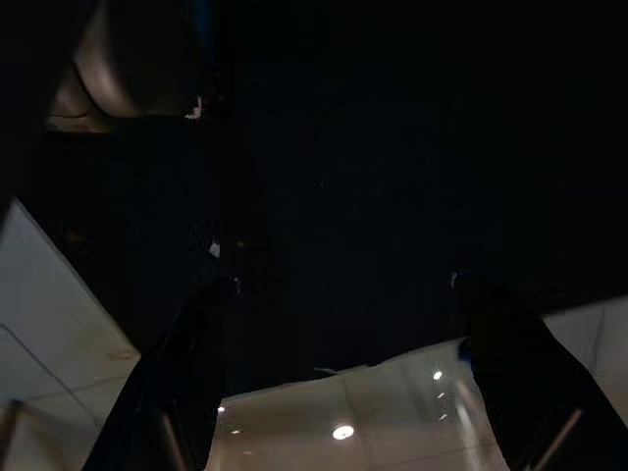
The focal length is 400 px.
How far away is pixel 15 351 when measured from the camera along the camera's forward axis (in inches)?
35.01

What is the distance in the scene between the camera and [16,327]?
80.9 cm
